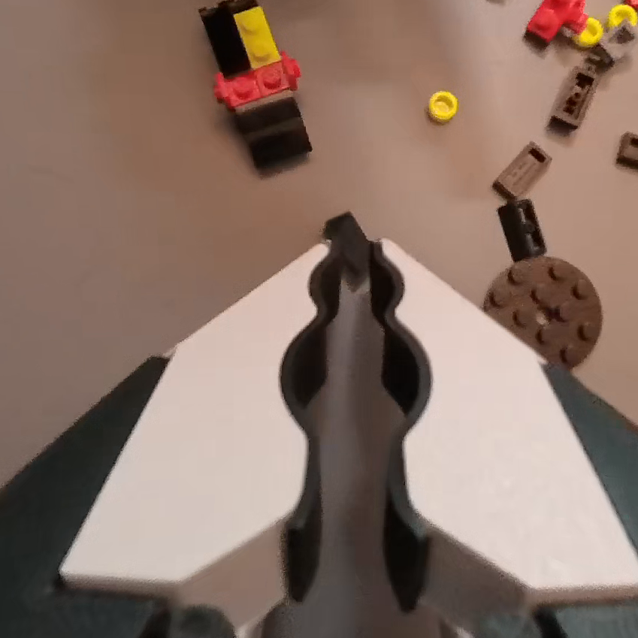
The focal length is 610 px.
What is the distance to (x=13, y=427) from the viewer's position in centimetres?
16.5

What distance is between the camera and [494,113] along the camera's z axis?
16.7 centimetres

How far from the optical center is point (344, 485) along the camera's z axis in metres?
0.161

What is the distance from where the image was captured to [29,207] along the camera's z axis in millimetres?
168

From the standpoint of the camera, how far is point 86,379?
16.5 cm

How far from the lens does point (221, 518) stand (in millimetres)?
72

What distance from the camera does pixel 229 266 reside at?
0.166m

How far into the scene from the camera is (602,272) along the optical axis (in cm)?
16.3

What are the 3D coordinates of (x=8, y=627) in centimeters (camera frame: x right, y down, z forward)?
(-3.0, 3.0, 6.3)

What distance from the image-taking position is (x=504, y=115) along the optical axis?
0.166 metres
